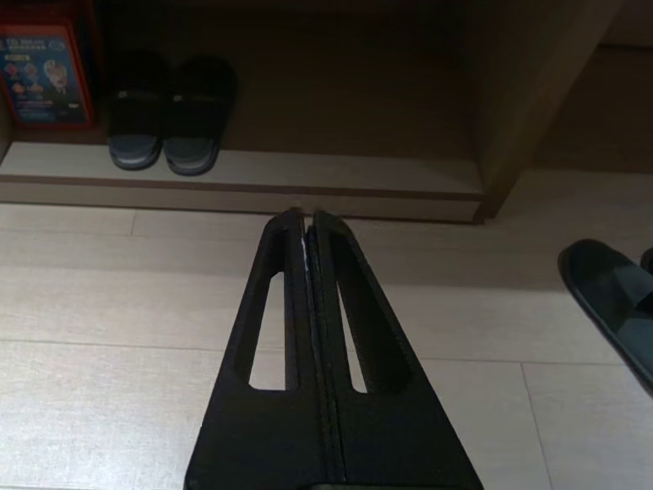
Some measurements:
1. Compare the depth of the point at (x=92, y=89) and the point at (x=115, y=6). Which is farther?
The point at (x=115, y=6) is farther.
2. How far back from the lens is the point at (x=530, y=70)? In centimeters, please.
Close to 78.1 cm.
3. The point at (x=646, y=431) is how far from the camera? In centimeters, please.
Roughly 79.4 cm.
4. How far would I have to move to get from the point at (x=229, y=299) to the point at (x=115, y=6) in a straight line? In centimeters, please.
roughly 69.9 cm
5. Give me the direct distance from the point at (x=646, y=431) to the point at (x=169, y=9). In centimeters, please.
Around 110.2 cm.
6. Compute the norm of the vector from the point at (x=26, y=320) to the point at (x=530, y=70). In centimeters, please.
My estimate is 79.2 cm.
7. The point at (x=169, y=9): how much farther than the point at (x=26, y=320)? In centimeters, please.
Approximately 35.0 cm.
